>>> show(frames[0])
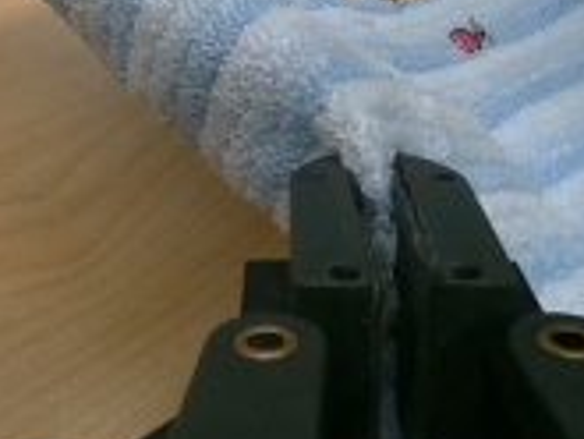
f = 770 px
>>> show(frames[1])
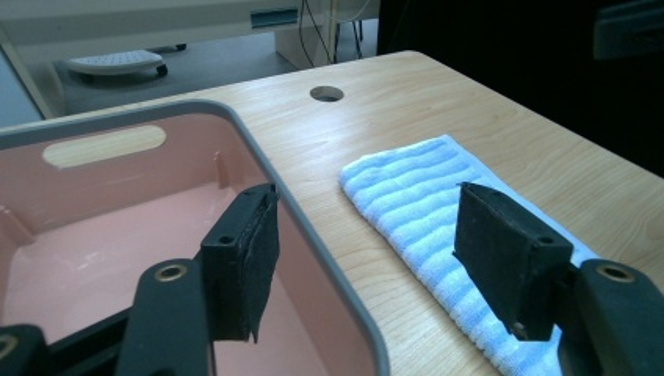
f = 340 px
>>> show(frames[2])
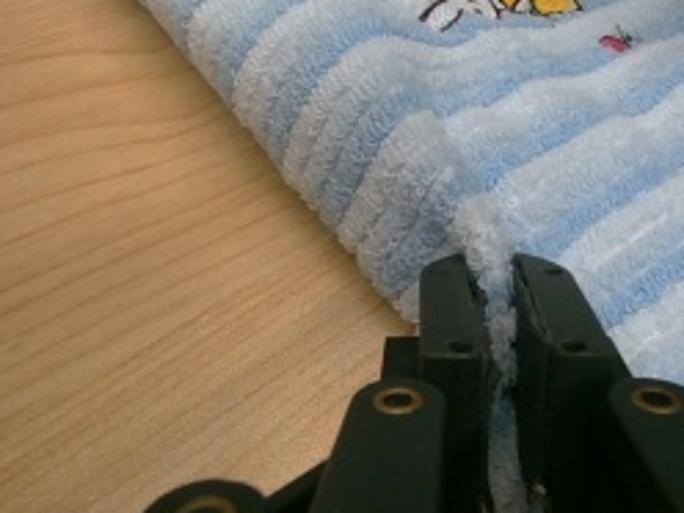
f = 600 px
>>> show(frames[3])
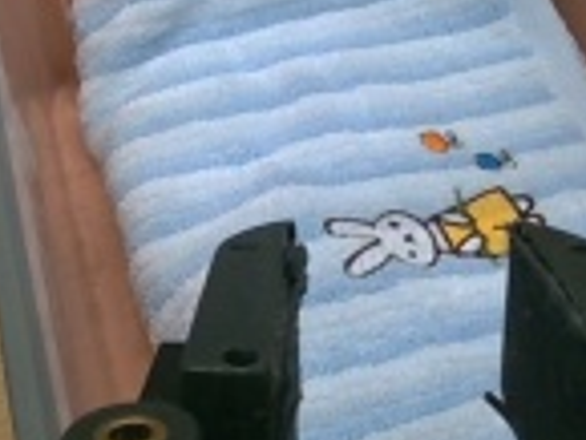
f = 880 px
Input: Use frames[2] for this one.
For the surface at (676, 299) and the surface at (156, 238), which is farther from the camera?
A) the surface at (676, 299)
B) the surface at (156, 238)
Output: B
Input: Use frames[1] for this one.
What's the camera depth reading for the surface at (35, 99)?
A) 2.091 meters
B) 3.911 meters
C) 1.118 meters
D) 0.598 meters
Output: C
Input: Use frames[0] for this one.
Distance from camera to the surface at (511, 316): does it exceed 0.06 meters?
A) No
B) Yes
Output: B
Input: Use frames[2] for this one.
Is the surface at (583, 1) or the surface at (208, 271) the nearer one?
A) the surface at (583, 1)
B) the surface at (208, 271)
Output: B
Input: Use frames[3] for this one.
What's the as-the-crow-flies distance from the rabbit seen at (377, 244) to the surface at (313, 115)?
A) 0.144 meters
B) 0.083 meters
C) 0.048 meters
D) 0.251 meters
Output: C
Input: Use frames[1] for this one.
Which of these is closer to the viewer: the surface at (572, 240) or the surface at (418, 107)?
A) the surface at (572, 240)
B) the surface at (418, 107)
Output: A
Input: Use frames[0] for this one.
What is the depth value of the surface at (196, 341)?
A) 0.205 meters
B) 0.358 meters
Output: A
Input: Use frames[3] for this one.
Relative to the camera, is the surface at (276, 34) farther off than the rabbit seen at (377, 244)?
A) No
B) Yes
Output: B
